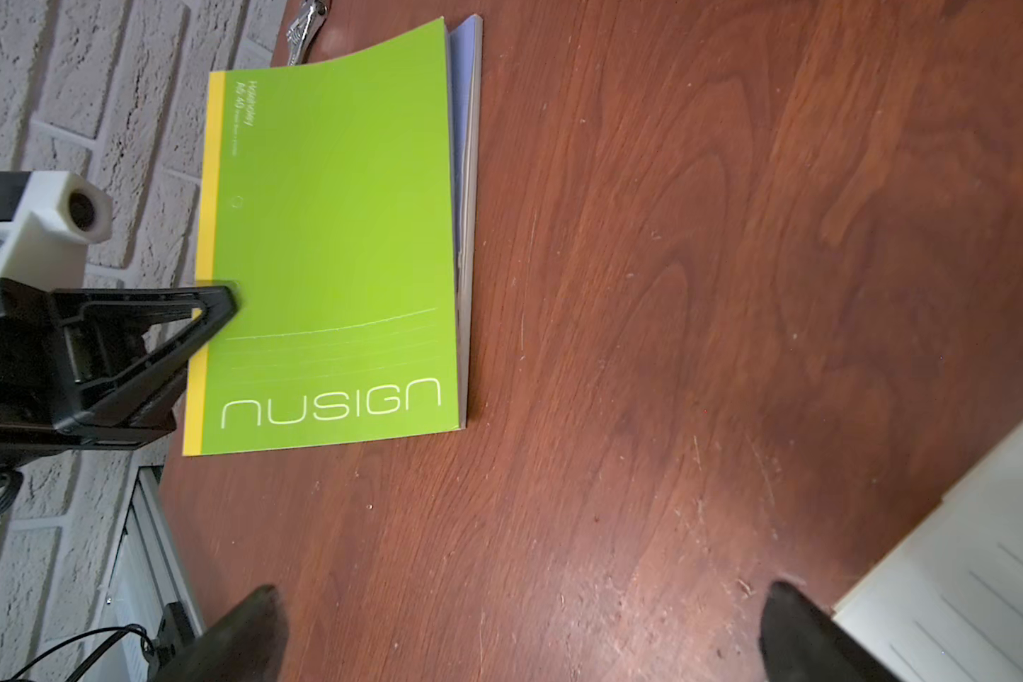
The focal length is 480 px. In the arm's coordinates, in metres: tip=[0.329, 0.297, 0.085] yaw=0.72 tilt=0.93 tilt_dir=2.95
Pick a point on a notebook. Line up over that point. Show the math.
Notebook: pixel (338, 191)
Spot straight below the gripper: (677, 557)
Gap right in the picture: about -0.173 m
Gap up in the picture: about 0.162 m
Picture right, in the arm's axes = (cos(yaw), sin(yaw)) = (cos(0.72), sin(0.72)) = (0.752, 0.659)
Picture up, in the arm's axes = (-sin(yaw), cos(yaw)) = (-0.659, 0.752)
Move = gap right * picture right + gap up * picture up = -0.173 * (0.752, 0.659) + 0.162 * (-0.659, 0.752) = (-0.237, 0.008) m
Target = tip + move = (0.329, 0.297) + (-0.237, 0.008) = (0.092, 0.305) m
Distance to move = sqrt((-0.237)^2 + 0.008^2) = 0.237 m
Lined up before moving (within 0.02 m)? 0.237 >= 0.02, so no
